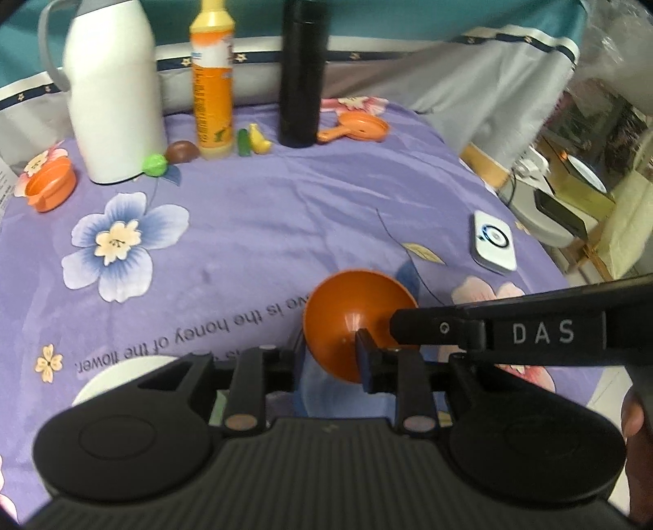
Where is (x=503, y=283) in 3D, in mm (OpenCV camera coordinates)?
(211, 27, 323)

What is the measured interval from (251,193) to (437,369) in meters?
0.324

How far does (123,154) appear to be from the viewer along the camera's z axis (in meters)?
0.329

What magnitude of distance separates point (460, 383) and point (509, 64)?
2.334 feet

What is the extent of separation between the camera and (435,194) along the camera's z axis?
41.6 centimetres

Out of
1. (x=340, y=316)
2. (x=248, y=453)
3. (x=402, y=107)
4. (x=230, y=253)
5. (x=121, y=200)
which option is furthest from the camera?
(x=402, y=107)

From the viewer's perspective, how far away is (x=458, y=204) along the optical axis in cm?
41.1

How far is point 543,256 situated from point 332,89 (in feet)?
1.519

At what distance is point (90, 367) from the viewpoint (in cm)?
19.9

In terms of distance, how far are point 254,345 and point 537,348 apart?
22.1 cm

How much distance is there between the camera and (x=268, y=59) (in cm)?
40.5

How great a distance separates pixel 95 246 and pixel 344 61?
1.503 ft

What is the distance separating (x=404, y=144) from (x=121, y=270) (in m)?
0.481

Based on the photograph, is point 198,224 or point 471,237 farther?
point 471,237

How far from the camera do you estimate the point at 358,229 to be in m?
0.346

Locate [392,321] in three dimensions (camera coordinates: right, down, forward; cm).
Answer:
(3.2, 3.0, 14.8)

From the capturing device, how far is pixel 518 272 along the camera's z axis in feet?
1.123

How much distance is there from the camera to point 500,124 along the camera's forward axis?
53.4 cm

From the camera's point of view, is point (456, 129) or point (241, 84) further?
point (456, 129)

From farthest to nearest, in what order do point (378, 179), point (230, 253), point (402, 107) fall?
1. point (402, 107)
2. point (378, 179)
3. point (230, 253)

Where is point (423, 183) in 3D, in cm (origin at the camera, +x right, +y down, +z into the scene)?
(14.2, -11.7, 42.9)

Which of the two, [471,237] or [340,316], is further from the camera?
[471,237]

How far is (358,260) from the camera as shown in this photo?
31.7cm
